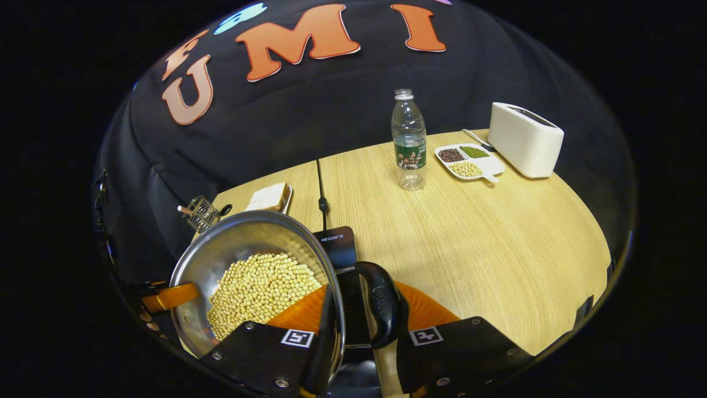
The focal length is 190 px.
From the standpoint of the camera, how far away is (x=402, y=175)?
0.36 meters

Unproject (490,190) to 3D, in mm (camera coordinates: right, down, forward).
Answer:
(298, -25, 312)

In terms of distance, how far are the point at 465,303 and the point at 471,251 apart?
0.316ft

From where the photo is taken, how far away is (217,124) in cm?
46.2

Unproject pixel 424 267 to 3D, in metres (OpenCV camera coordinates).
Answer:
(0.104, 0.114, 0.235)

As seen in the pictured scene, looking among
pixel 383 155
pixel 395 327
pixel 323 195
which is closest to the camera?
pixel 395 327

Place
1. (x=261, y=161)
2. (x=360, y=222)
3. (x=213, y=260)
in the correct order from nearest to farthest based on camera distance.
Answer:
(x=213, y=260)
(x=360, y=222)
(x=261, y=161)

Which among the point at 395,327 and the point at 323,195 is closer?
the point at 395,327

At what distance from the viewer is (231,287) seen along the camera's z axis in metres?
0.19

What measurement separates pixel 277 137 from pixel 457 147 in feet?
1.90

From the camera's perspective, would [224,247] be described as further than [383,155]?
No

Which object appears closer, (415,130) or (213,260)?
(213,260)

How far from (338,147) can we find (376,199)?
34.0cm

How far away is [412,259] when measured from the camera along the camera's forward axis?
252 mm

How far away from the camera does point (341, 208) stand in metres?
0.38

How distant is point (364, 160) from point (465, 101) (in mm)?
513

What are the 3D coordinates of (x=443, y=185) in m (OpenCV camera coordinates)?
(0.197, -0.036, 0.364)

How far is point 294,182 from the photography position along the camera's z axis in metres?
0.52

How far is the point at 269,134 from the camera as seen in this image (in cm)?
54.3

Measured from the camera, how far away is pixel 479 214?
0.910 ft

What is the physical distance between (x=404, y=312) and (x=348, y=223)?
267 mm

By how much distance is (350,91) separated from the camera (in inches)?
19.12

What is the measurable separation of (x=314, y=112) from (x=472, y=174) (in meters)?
0.50
